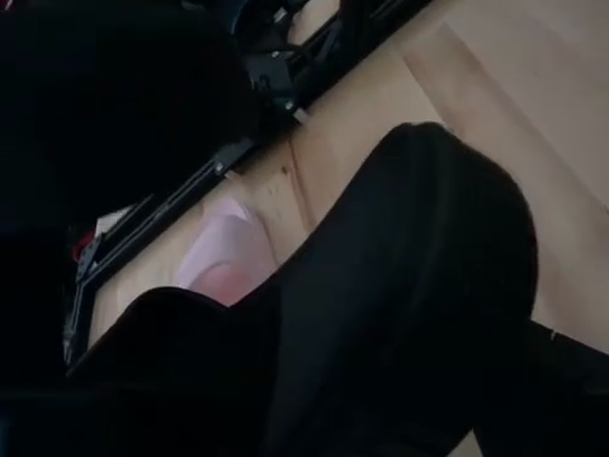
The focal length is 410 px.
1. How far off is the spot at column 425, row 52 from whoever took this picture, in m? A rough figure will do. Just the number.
0.36
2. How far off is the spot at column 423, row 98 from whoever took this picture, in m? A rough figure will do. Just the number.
0.34
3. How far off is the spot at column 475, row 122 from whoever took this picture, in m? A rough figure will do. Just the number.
0.29
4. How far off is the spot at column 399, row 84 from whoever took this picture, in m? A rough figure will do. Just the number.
0.36
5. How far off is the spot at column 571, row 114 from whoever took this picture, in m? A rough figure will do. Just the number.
0.25
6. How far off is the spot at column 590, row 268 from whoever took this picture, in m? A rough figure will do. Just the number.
0.21
